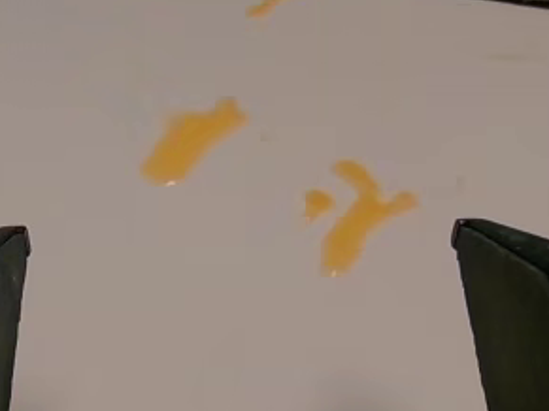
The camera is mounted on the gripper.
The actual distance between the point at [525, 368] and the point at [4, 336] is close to 7.3 centimeters.
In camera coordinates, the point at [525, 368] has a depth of 10.4 centimeters.
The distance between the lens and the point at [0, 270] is 10.5 centimeters.
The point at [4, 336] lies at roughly 10.6 centimeters from the camera.
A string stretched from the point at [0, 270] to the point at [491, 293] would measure 7.3 centimeters.
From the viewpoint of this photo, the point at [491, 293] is 11.7 centimeters away.
